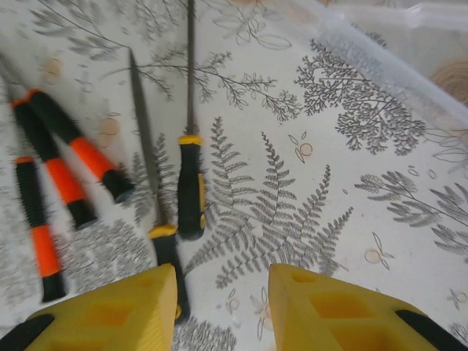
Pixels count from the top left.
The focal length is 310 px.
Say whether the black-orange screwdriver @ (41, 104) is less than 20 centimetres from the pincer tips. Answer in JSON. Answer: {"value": true}
